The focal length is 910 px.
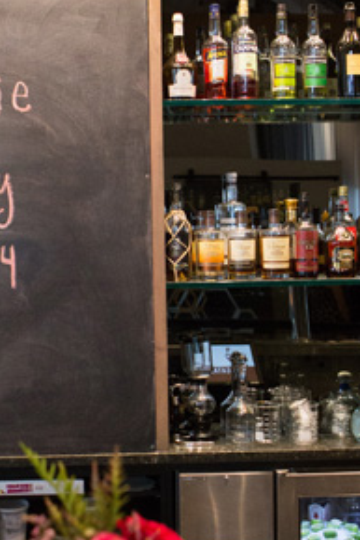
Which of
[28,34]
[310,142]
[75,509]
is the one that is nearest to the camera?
[75,509]

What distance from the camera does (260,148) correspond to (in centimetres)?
315

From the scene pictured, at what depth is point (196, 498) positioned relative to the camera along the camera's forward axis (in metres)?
2.72

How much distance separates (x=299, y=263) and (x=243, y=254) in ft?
0.60

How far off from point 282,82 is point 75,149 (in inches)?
28.4

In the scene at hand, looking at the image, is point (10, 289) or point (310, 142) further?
point (310, 142)

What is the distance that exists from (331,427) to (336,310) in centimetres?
41

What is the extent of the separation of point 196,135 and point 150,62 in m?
0.41

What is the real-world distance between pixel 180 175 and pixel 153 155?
374 mm

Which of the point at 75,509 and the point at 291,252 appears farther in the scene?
the point at 291,252

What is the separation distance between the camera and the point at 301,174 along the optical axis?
10.5 ft

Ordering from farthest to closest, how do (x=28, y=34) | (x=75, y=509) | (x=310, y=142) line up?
(x=310, y=142), (x=28, y=34), (x=75, y=509)

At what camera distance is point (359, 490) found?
2.80 metres

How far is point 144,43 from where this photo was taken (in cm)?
271

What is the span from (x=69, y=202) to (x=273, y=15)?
1020 mm

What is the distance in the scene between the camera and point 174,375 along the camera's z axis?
3.07 metres

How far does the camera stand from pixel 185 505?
2.72 meters

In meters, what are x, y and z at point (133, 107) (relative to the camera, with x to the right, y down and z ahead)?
(-0.14, -0.49, 2.71)

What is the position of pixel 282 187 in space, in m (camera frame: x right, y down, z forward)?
(0.35, -0.29, 3.18)

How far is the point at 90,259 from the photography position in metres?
2.70

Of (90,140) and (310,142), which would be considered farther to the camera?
(310,142)

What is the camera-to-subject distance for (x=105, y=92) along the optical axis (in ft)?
8.85

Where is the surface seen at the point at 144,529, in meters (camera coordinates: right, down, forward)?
(-0.05, 0.33, 1.17)
